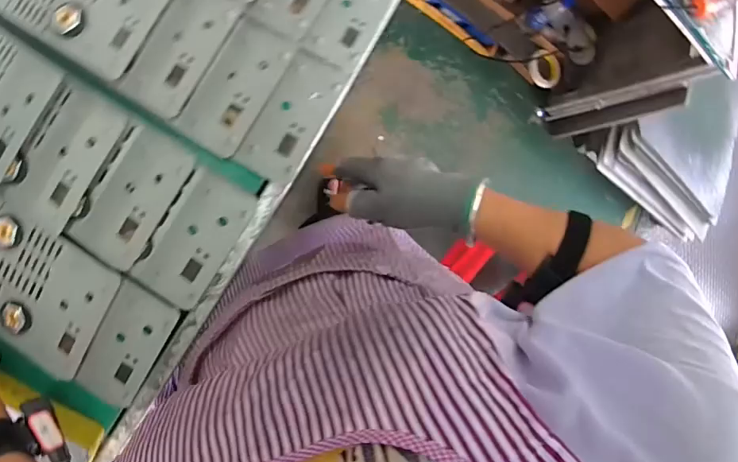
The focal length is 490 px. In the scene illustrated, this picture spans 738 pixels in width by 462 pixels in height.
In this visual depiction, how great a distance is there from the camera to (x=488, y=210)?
1.235 ft

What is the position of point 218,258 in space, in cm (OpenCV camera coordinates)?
(-15.3, 3.1, 48.6)

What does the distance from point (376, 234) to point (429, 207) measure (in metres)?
0.152

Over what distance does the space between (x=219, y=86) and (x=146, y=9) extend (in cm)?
11.2

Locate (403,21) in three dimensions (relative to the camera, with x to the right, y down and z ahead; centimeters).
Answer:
(11.6, -59.6, 132.5)

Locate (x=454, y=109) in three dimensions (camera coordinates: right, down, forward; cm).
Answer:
(26.2, -34.9, 141.4)

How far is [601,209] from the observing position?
66.08 inches

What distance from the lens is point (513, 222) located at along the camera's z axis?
0.370 m

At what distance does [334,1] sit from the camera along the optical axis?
498 millimetres

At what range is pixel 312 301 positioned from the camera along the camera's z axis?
0.396 m

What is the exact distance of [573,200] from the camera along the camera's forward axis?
1645 millimetres

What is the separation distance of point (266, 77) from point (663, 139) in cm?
160.3

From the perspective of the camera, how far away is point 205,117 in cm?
46.1

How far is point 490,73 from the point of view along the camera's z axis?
1.433m

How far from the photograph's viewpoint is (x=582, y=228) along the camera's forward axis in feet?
1.171

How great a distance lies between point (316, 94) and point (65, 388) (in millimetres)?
450
